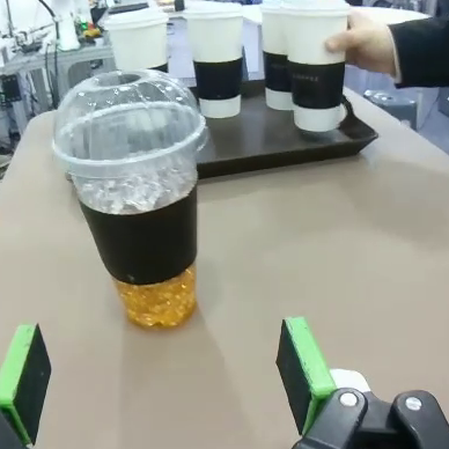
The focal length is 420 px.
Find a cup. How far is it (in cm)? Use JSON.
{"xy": [214, 22], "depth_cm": 54.5}
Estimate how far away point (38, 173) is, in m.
0.53
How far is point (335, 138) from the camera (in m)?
0.55
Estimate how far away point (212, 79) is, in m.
0.60
